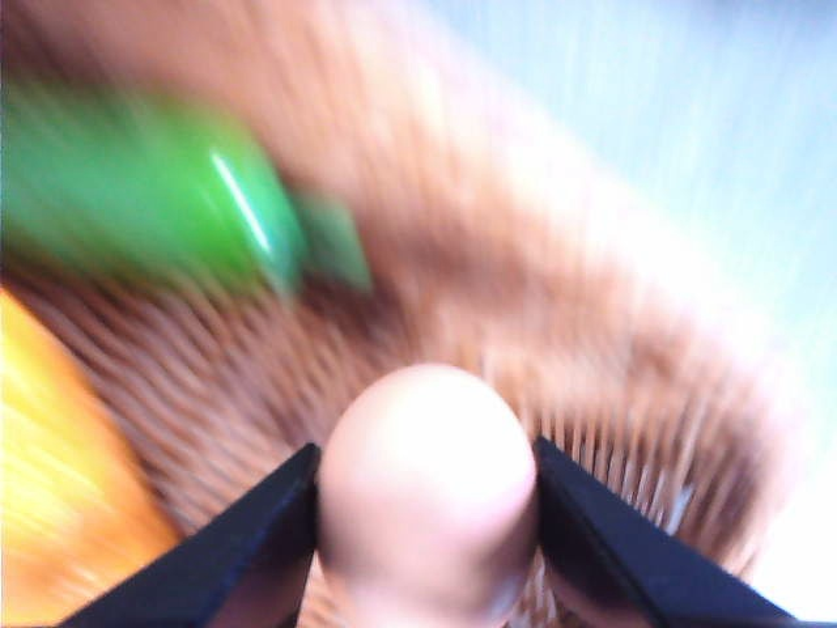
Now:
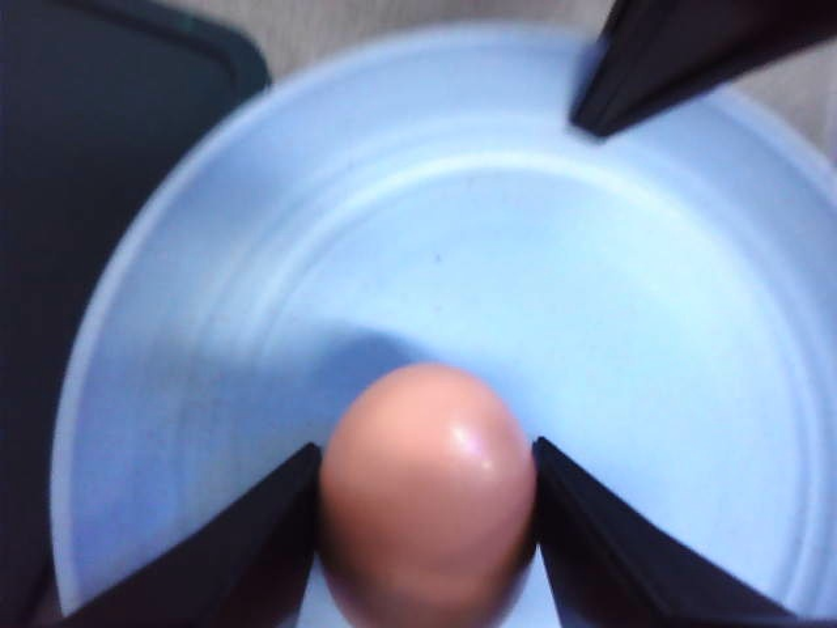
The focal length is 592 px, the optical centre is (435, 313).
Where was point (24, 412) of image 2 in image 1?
out of view
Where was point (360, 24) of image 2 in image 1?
out of view
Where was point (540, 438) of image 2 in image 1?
on the gripper
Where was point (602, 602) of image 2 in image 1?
on the gripper
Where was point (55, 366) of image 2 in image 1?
out of view
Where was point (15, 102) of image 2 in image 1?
out of view
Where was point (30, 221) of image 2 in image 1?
out of view
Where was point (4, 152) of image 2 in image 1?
out of view
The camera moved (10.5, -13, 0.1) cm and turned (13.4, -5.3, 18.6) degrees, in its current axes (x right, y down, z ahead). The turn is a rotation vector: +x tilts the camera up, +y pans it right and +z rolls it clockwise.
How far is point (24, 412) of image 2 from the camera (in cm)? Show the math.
In image 1: out of view, so can't triangulate
Estimated depth ≈ 20.1 cm
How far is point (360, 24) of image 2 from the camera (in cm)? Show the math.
In image 1: out of view, so can't triangulate
Estimated depth ≈ 24.4 cm
